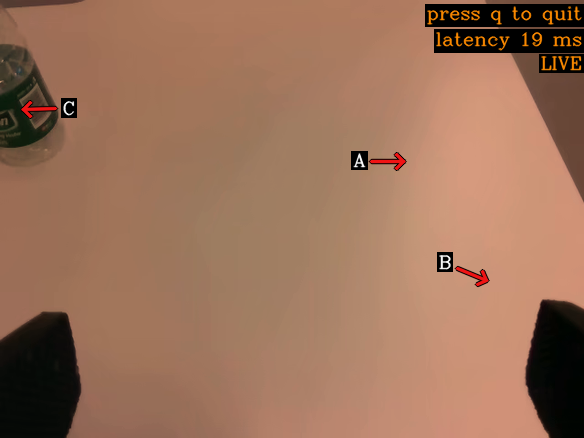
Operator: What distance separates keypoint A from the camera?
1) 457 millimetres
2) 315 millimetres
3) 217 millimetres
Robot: 1)
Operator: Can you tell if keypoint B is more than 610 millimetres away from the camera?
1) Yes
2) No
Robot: 2)
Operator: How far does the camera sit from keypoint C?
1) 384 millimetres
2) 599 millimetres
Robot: 1)
